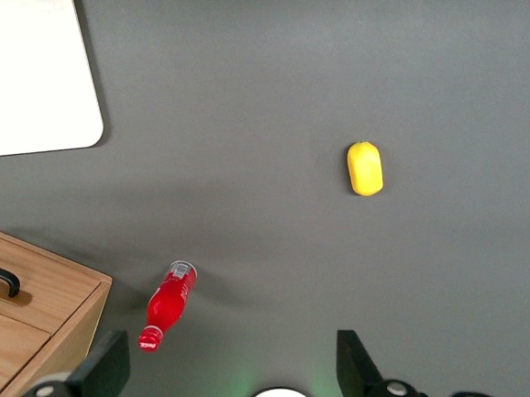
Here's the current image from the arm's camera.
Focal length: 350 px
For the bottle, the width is 52 mm.
